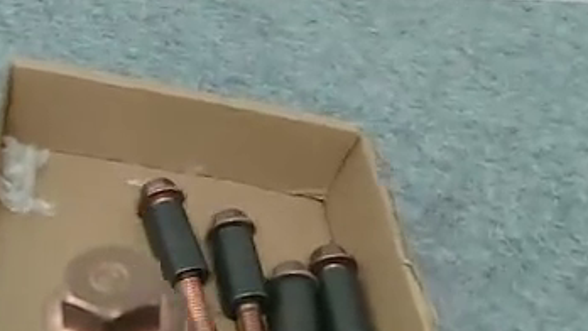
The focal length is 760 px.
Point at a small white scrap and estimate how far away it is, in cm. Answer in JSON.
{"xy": [21, 159], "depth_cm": 30.0}
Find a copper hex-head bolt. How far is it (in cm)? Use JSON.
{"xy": [174, 244], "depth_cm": 29.1}
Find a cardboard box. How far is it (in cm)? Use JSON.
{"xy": [298, 171], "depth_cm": 34.2}
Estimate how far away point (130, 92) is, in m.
0.311
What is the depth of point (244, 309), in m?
0.283
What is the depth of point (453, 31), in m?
0.510
